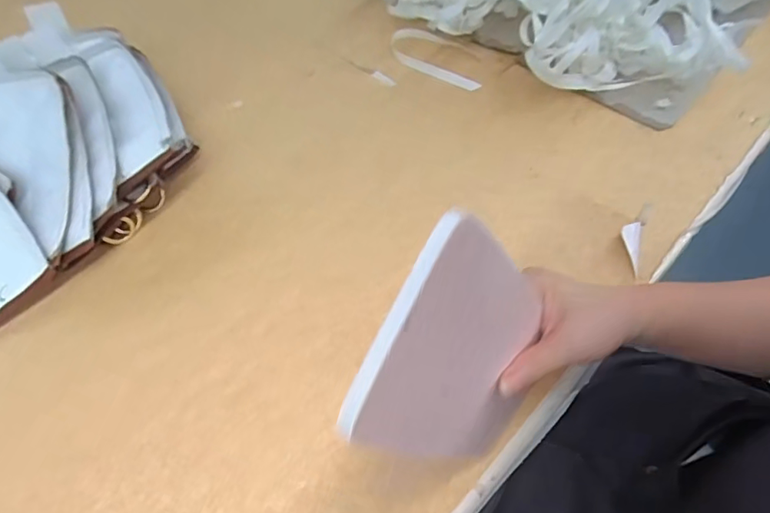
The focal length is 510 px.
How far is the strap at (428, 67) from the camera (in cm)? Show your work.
Edges: (391, 48), (481, 84)
Actual size ≈ 10.3 cm
Apparent size = √((481 − 391)² + (84 − 48)²) = 97 px
Depth = focal length × actual size / apparent size = 510 × 10.3 / 97 = 54.2 cm
